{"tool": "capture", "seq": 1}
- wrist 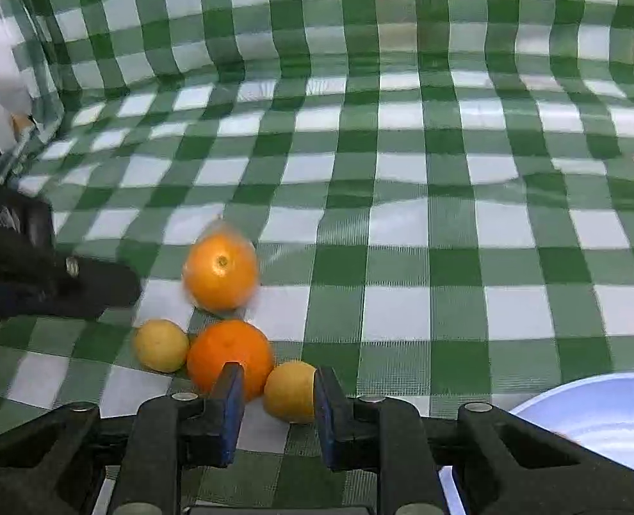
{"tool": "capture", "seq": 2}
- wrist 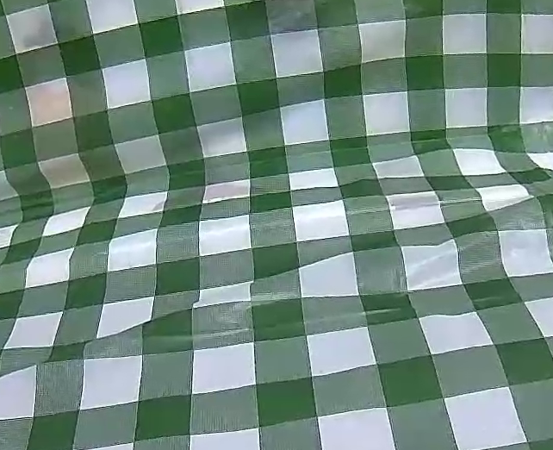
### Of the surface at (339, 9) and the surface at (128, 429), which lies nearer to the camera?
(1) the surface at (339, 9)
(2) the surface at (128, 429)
2

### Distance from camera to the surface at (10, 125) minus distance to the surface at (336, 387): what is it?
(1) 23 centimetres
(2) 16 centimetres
2

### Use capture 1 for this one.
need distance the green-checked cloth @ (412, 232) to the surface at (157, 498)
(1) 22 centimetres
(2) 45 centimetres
1

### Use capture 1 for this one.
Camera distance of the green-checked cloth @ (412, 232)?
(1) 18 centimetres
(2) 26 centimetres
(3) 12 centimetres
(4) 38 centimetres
2

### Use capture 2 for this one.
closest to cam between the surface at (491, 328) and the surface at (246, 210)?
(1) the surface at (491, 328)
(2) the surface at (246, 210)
1

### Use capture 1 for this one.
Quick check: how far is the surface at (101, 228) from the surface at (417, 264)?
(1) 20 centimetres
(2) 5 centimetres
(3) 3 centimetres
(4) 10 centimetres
1

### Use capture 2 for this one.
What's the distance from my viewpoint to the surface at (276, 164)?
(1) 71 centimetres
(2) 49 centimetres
2

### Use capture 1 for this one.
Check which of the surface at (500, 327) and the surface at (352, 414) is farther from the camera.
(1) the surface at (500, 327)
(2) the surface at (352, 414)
1

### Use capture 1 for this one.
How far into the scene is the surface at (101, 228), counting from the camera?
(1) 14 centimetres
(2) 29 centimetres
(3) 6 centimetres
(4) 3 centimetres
2

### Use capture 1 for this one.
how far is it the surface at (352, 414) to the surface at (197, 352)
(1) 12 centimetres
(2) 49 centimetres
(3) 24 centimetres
1

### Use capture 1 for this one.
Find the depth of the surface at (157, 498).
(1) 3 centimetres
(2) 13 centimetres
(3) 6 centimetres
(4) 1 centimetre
3

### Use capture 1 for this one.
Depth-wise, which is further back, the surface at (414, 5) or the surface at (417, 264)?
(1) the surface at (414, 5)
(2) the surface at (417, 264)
1

